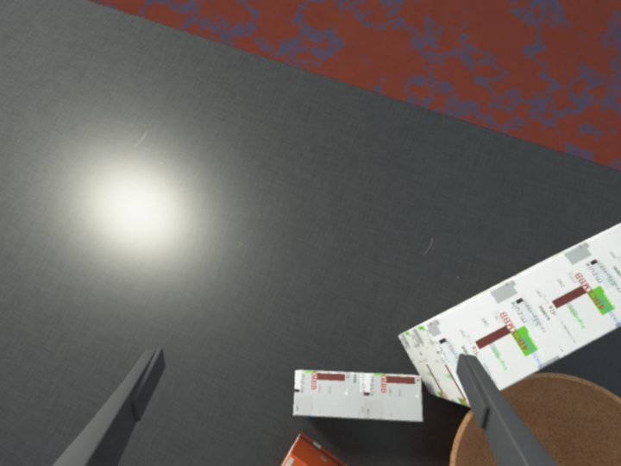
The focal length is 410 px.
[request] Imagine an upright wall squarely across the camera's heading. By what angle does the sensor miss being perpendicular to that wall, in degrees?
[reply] Approximately 17 deg
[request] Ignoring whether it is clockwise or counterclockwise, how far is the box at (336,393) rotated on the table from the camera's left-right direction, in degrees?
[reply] Approximately 2 deg
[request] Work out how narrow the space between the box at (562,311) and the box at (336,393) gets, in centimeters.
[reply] Approximately 0.5 cm
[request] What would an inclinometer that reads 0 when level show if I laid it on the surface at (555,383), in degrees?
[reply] Approximately 70 deg
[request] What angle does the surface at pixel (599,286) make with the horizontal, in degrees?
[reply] Approximately 0 deg
